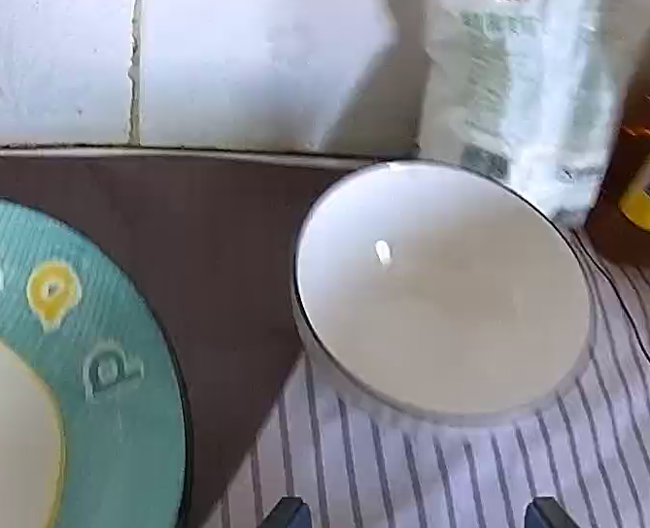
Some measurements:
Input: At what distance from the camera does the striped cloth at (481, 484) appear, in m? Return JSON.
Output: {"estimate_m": 0.27}
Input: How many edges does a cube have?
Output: Twelve edges.
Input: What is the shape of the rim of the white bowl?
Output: The rim of the white bowl is round.
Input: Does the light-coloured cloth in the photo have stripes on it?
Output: Yes, it does.
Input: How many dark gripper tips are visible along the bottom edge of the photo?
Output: Two gripper tips.
